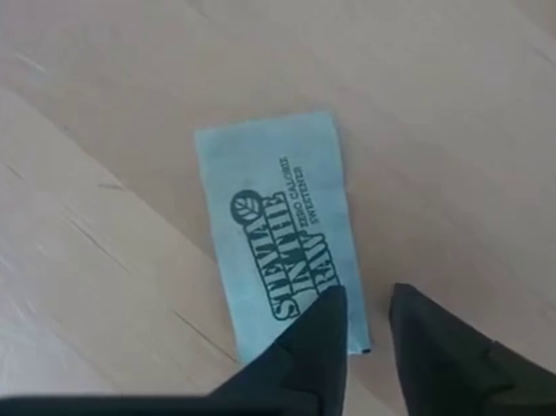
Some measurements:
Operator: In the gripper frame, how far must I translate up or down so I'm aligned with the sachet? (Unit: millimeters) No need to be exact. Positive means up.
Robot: +23
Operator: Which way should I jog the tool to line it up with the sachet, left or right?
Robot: left
